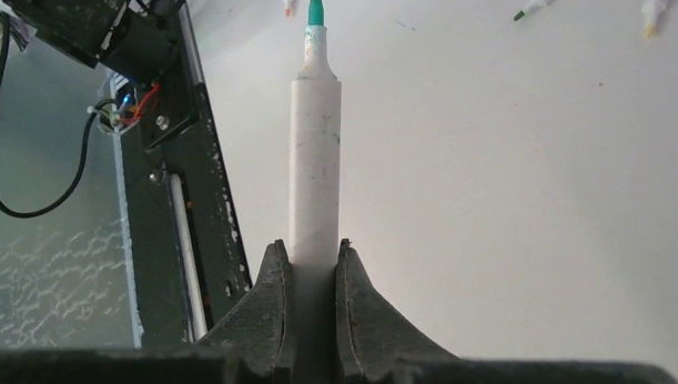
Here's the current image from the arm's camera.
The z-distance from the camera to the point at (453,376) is 34 mm.
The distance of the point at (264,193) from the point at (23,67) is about 528 mm.
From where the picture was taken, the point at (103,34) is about 420 mm away.
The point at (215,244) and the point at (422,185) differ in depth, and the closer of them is the point at (422,185).
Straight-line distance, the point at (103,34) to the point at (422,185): 312 mm.
